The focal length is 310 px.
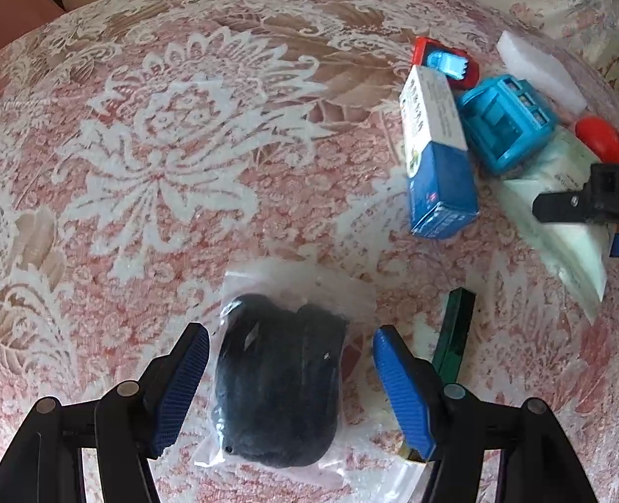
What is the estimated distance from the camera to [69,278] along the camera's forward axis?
0.13 metres

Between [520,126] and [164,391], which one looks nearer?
[164,391]

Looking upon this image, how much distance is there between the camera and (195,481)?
0.10 m

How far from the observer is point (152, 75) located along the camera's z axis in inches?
7.12

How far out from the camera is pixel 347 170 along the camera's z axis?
168 mm

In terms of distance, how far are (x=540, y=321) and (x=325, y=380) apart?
15.1cm

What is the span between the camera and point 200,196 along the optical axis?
0.15 metres

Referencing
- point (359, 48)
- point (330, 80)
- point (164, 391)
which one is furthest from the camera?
point (359, 48)

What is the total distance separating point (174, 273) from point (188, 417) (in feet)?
0.22

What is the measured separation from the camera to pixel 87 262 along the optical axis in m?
0.13

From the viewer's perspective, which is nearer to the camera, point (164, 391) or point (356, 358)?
point (164, 391)

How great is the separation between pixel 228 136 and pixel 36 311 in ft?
0.50

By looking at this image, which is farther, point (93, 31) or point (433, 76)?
point (93, 31)

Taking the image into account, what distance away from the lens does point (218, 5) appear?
0.23m

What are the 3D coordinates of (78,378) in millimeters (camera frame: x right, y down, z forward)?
(-113, 64, 111)

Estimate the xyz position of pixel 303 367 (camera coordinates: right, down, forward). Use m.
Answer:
(-0.002, 0.039, 0.099)

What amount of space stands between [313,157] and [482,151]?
114 mm

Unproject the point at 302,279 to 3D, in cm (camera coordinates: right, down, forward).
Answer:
(-0.3, 1.3, 14.4)

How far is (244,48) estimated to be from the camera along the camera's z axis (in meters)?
0.20

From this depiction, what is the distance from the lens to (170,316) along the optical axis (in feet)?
0.42

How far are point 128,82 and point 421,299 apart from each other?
24.7cm

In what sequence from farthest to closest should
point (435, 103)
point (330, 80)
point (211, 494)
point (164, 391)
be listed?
point (330, 80)
point (435, 103)
point (211, 494)
point (164, 391)

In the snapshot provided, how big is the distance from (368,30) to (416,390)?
0.953 feet
